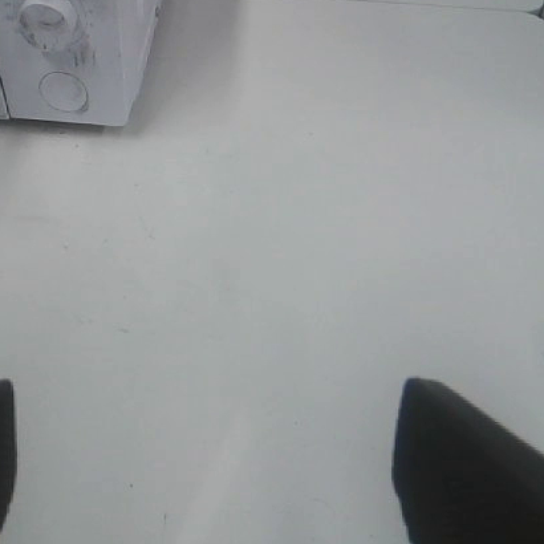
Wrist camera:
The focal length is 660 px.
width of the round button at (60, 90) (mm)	36
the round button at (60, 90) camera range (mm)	498
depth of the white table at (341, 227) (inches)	18.9
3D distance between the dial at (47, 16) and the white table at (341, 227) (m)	0.247
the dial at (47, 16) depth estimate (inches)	17.0
